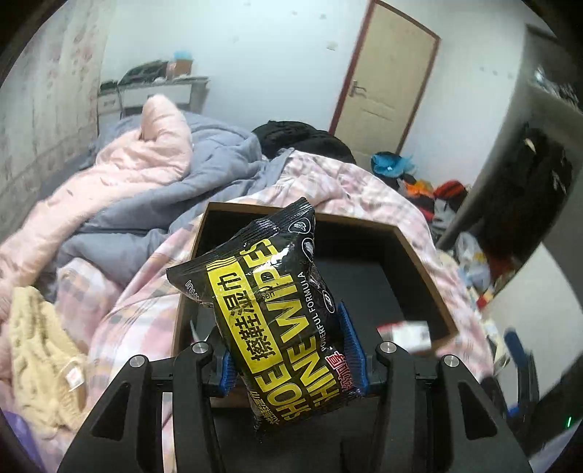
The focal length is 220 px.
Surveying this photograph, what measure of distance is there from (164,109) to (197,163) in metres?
0.17

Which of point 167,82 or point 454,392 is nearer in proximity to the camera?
point 454,392

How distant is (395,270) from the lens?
1.164 ft

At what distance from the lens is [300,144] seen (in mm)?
917

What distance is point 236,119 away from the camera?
177.4cm

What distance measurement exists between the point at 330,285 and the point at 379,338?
259 millimetres

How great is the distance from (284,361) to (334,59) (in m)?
2.26

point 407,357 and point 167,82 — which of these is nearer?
point 407,357

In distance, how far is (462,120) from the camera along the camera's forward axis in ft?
4.35

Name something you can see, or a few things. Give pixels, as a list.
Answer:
- cream knitted cloth [40, 349]

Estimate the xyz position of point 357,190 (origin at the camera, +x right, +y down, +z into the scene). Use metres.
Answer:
(0.231, -0.200, 0.765)

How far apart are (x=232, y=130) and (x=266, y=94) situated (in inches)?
55.27

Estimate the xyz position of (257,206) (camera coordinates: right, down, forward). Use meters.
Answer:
(-0.051, -0.056, 0.312)

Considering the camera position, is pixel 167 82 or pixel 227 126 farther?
pixel 167 82

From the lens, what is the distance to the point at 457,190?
4.488 feet

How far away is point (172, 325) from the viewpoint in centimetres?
21.5

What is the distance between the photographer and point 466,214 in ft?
3.37

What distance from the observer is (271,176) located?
1.834ft
